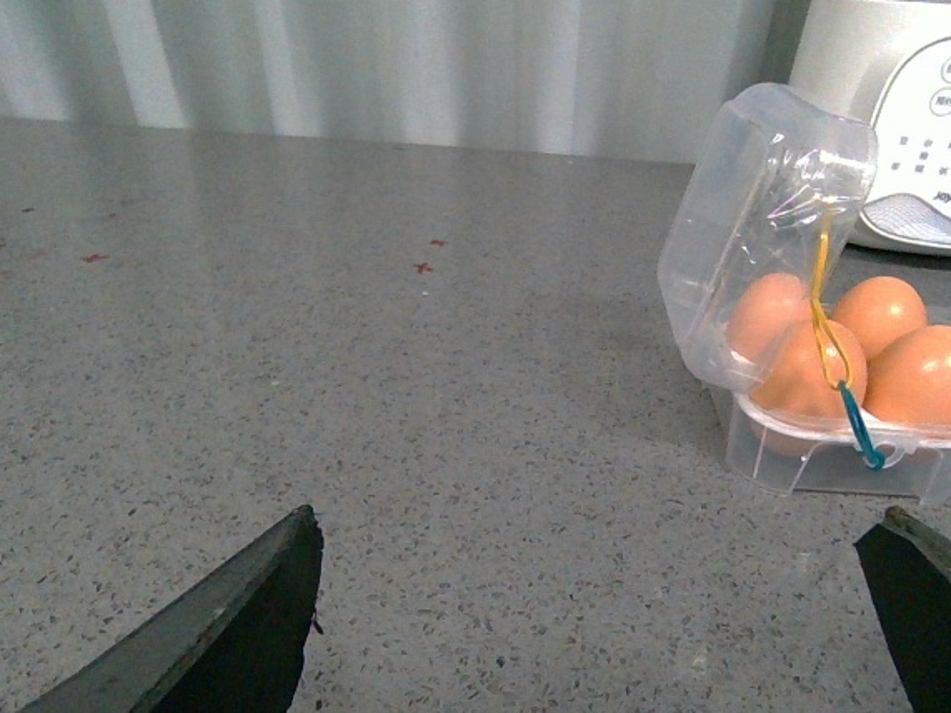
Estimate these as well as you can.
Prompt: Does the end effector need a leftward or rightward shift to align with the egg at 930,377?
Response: Going by the photo, right.

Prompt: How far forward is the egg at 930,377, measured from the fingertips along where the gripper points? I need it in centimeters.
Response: 13.6 cm.

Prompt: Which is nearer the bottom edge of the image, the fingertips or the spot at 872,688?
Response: The spot at 872,688 is closer to the bottom edge than the fingertips.

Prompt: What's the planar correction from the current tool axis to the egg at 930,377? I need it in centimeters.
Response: It's 13.8 cm to the right and 4.8 cm down in the gripper's frame.

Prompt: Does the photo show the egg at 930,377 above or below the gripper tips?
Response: The egg at 930,377 appears above the gripper tips in the photo.

